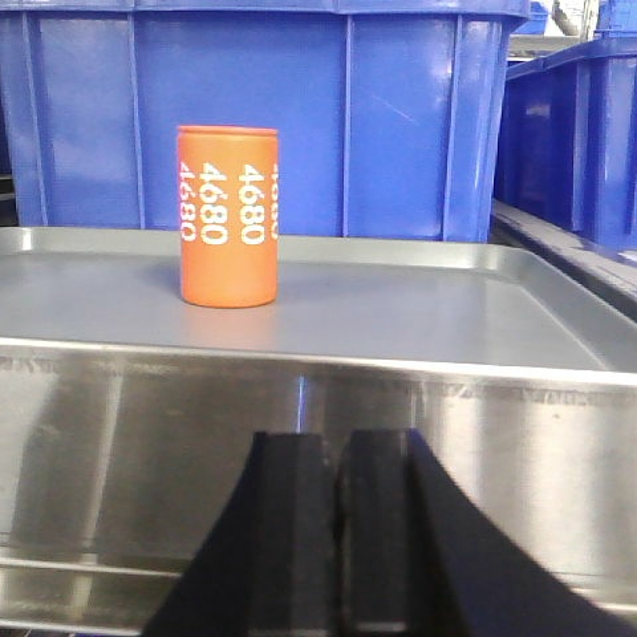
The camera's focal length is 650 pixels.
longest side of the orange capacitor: 3.2 inches.
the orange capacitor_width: 1.8 inches.
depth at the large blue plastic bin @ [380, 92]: 16.4 inches.
